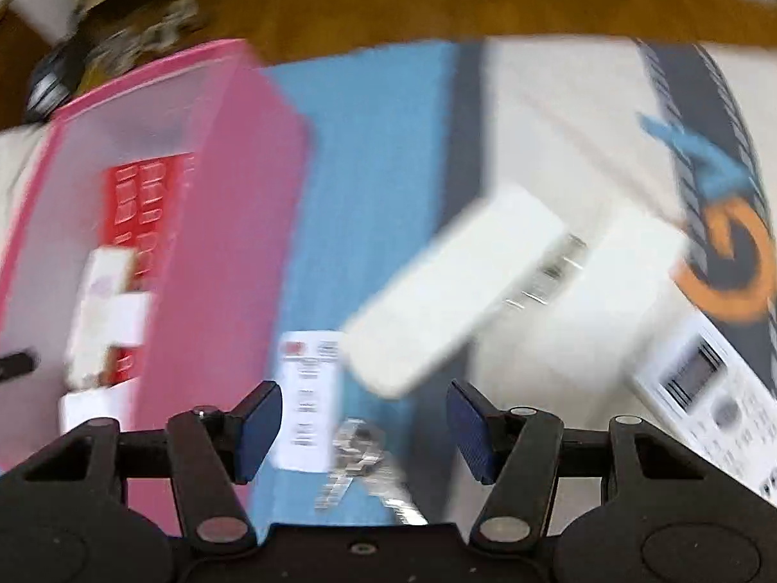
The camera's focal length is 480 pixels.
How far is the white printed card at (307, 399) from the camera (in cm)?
29.5
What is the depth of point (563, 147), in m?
0.275
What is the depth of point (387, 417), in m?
0.259
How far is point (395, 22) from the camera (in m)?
0.970
